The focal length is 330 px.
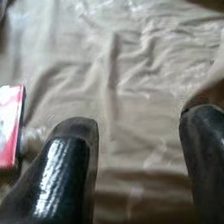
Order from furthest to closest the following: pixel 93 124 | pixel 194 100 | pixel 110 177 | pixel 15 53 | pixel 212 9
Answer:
pixel 212 9 → pixel 15 53 → pixel 194 100 → pixel 110 177 → pixel 93 124

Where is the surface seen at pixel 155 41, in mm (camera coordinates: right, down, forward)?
(111, -177, 831)

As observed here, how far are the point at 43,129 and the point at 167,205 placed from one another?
0.24 meters

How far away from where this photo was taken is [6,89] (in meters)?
0.65

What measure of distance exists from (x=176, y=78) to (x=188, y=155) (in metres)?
0.63

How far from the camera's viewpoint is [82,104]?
627 mm

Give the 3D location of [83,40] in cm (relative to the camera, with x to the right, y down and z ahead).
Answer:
(-7.0, -17.5, 82.5)

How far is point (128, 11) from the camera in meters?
0.96

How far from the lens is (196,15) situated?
3.079 ft

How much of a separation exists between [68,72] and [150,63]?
0.19 m

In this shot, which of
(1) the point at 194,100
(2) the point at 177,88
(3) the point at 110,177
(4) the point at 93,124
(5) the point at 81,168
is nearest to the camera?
(5) the point at 81,168

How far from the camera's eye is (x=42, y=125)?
1.890 feet

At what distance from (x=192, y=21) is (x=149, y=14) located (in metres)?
0.12

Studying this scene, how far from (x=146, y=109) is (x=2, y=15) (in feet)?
1.60

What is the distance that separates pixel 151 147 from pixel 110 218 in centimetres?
13.8

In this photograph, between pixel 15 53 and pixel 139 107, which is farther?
pixel 15 53

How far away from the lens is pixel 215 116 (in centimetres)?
8.4

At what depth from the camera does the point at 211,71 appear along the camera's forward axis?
0.60 metres

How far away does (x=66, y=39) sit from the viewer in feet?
2.72

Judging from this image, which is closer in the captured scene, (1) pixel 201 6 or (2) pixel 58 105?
(2) pixel 58 105

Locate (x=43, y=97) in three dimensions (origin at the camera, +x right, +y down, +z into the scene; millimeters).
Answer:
(-133, -27, 640)

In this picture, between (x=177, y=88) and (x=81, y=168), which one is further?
(x=177, y=88)

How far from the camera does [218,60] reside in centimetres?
64.6
